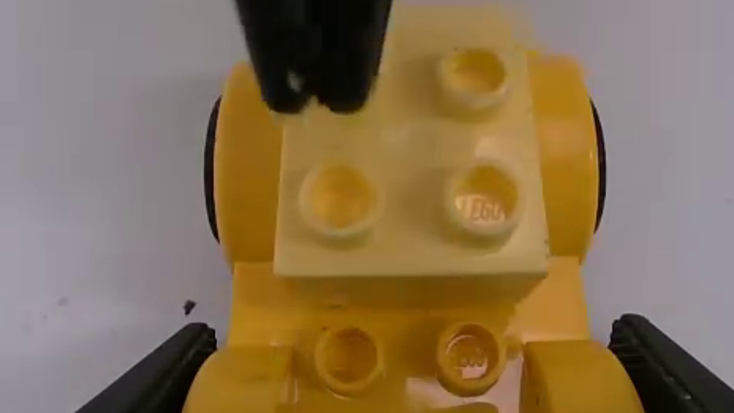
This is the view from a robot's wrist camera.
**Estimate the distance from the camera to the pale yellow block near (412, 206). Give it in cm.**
The camera is separated from the pale yellow block near (412, 206) by 7.3 cm.

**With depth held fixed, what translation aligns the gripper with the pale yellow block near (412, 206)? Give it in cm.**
Before approaching the pale yellow block near (412, 206), the arm must first move 0.0 cm to the left and 3.3 cm up.

